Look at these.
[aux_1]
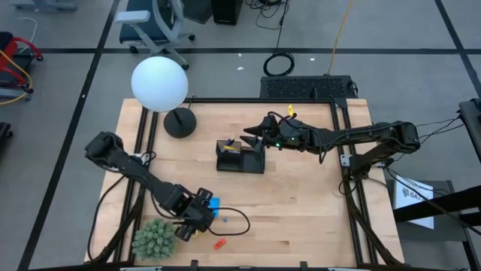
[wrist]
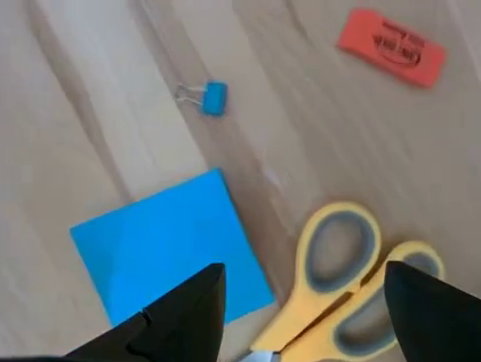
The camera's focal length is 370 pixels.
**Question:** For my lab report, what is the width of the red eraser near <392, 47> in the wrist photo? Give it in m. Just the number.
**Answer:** 0.020

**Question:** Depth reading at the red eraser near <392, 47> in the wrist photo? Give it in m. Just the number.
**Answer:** 0.164

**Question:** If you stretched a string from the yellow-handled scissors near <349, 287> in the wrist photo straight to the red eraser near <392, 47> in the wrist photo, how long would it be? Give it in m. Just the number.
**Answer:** 0.110

